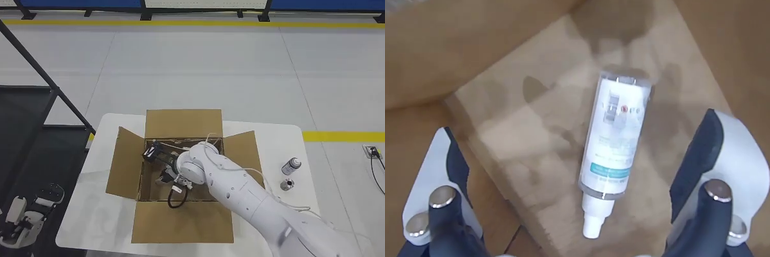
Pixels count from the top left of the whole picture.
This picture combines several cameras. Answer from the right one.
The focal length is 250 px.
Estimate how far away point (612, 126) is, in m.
0.183
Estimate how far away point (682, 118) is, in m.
0.218
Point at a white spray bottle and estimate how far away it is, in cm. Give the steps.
Position in the image: (613, 134)
Edges: (583, 152), (632, 162)
Apparent size = √((632 - 583)² + (162 - 152)²) = 50 px
Actual size ≈ 4.0 cm
Distance = focal length · actual size / apparent size = 250 · 4.0 / 50 = 20.0 cm
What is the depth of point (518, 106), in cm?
23.2
